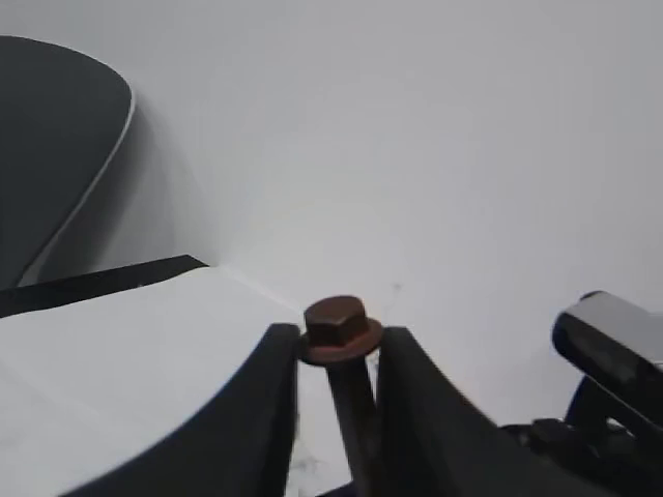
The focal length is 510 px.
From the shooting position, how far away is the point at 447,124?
667mm

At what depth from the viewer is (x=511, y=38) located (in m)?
0.622

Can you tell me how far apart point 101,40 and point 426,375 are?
3.223 feet

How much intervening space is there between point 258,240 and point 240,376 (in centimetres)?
73.7

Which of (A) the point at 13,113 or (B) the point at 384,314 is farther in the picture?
(A) the point at 13,113

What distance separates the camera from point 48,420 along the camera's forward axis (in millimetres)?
431

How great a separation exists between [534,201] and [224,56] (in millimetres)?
510

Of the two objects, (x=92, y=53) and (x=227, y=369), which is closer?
(x=227, y=369)

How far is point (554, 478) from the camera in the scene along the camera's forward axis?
6.3 centimetres

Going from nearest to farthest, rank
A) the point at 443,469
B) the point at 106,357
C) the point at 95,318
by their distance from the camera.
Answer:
the point at 443,469
the point at 106,357
the point at 95,318

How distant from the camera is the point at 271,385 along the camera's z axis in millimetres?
87

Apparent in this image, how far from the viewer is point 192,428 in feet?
0.245

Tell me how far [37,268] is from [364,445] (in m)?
0.850

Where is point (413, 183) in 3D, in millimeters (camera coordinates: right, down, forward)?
(111, -58, 696)

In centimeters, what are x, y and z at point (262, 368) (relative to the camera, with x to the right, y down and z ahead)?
(-1.3, 2.6, 9.3)

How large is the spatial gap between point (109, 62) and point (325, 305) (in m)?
0.932

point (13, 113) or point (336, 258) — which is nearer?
point (336, 258)

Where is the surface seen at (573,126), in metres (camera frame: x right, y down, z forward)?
(0.281, -0.116, 0.600)

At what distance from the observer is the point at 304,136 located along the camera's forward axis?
763 mm

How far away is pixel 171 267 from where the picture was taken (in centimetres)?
79.0

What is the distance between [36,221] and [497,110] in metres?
0.709

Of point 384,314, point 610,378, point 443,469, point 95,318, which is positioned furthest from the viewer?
point 384,314

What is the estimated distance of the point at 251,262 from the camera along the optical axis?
2.730 ft
